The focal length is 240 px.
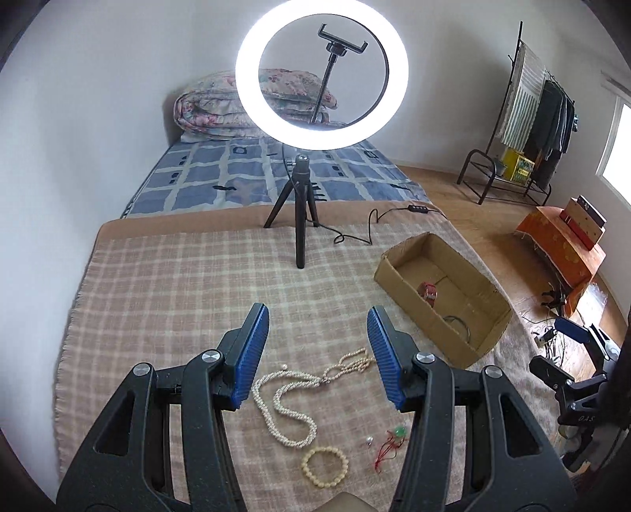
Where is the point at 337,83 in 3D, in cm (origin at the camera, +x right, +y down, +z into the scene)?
(13.7, -108.4, 132.8)

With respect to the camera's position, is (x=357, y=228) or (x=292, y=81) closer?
(x=357, y=228)

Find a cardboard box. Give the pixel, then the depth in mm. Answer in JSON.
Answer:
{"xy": [483, 311], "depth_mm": 413}

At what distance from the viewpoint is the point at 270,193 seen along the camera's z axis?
0.674 meters

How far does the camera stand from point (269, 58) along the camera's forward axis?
1.120 m

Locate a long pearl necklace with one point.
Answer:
(277, 399)

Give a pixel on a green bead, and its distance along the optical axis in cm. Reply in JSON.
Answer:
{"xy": [400, 431], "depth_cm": 25.3}

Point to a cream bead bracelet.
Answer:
[325, 467]

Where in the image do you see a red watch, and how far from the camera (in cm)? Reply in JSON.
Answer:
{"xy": [429, 292], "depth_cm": 37.5}

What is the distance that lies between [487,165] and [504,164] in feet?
0.700

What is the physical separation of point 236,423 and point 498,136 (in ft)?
7.306

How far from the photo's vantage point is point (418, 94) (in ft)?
4.753

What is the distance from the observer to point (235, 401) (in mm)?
63

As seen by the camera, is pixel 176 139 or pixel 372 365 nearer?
pixel 372 365

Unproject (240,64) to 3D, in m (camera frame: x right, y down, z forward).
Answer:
(-0.099, -0.242, 0.241)

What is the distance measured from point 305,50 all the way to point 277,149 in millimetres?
831

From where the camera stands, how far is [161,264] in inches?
16.04

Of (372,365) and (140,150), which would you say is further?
(140,150)

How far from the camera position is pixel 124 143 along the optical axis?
0.509m

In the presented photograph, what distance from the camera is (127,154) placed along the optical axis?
0.536m

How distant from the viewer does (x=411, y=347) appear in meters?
0.081

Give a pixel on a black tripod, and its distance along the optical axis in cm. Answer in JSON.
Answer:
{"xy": [302, 220], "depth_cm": 44.5}

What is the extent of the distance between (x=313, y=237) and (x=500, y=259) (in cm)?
125.6
